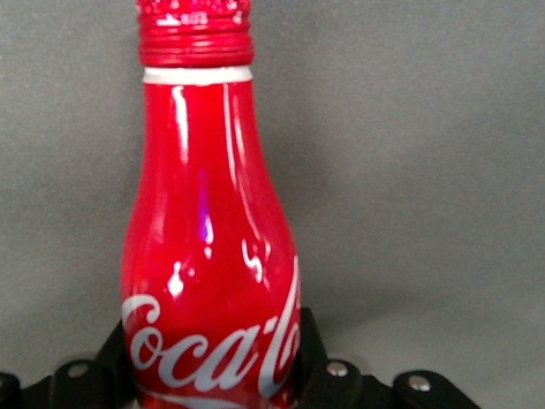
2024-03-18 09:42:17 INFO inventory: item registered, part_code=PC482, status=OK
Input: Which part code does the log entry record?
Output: The log entry records the part code PC482.
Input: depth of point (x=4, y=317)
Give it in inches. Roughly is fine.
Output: 6
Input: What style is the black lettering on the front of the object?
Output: The lettering is white, not black.
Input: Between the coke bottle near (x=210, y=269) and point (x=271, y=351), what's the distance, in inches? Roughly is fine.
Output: 1
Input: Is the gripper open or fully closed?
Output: The gripper is at least partly open, with its black fingers on either side of the object.
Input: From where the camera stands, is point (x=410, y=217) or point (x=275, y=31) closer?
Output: point (x=275, y=31)
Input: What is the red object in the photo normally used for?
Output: It is normally used for holding a soft drink.
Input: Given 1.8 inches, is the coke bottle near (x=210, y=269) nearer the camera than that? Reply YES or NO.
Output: NO.
